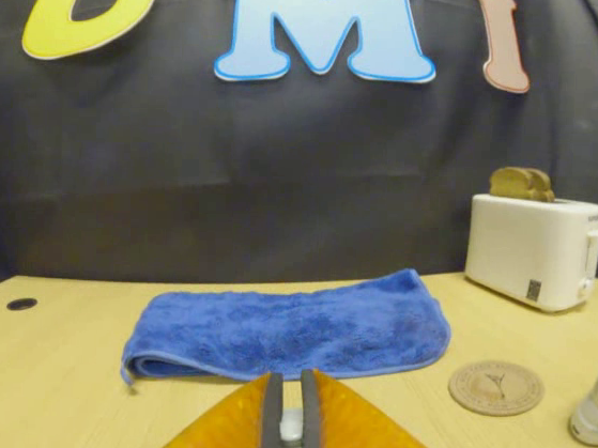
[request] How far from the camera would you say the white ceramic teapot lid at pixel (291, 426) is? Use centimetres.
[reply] around 9.5 cm
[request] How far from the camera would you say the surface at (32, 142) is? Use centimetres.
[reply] around 51.7 cm
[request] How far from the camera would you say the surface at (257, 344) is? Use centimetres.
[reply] around 33.7 cm
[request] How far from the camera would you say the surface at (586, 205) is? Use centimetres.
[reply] around 38.0 cm
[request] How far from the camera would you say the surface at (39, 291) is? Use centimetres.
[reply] around 53.1 cm
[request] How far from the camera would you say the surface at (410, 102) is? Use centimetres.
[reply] around 57.9 cm
